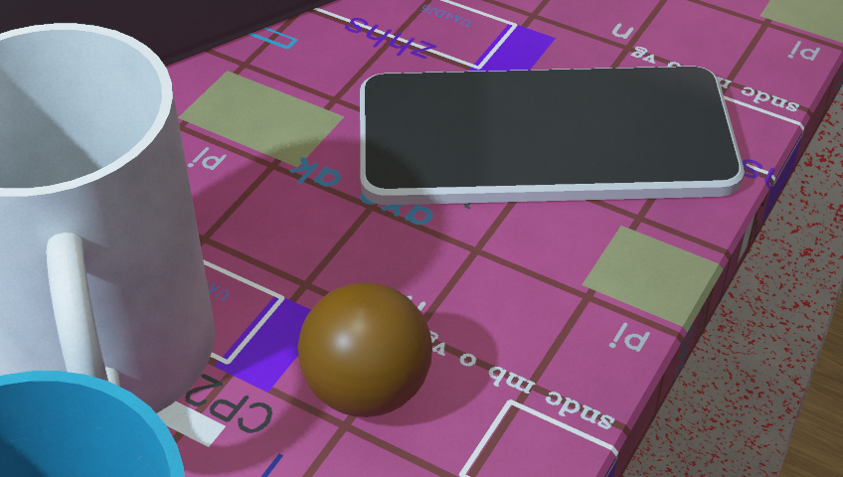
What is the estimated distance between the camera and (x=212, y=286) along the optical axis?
19.01 inches

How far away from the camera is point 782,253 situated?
0.92 m

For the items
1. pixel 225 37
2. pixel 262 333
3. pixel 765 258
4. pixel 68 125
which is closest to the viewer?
pixel 68 125

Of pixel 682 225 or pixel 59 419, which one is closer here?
pixel 59 419

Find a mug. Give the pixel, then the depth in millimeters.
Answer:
(97, 217), 376 millimeters

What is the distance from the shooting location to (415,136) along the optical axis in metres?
0.52

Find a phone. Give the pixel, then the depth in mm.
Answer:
[546, 135], 524 mm

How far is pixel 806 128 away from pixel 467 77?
5.42 inches

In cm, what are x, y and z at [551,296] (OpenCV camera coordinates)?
(4.6, 2.0, 47.9)

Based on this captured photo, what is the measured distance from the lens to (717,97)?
53.9 cm

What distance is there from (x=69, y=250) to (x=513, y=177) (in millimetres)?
193

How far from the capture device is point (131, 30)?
538 mm

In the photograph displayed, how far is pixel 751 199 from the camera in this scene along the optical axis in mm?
512

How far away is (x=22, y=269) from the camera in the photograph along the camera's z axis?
38.4 centimetres

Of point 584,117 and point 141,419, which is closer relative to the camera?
point 141,419

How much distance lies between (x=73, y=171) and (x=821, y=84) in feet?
0.98

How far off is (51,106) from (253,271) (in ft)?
0.32

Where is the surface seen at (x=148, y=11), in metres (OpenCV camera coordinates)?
(-0.107, -0.089, 0.536)

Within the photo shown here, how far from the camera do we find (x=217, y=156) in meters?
0.53
